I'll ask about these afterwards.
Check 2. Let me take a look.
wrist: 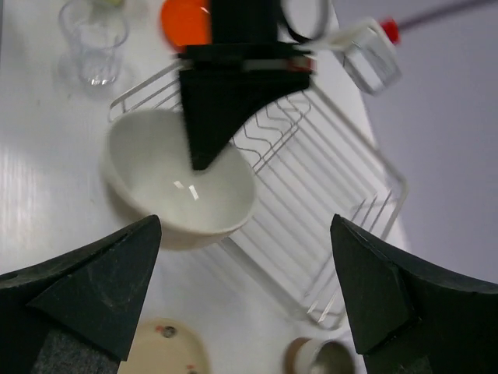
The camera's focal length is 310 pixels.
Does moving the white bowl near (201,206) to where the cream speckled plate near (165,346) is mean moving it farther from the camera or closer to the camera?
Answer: farther
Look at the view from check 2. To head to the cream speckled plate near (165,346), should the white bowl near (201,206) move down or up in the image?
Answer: down
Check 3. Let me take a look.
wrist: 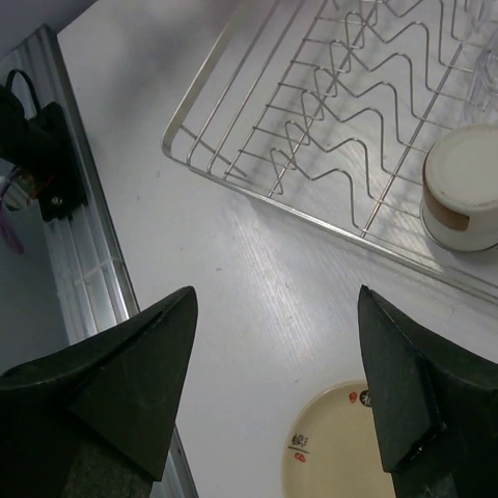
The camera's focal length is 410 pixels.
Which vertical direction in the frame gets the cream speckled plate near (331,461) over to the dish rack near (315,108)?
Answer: up
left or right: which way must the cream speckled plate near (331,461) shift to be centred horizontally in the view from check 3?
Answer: left
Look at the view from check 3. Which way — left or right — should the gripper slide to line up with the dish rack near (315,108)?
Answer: right
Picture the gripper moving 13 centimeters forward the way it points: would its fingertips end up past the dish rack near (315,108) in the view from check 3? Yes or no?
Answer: no
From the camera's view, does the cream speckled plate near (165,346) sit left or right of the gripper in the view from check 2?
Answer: left
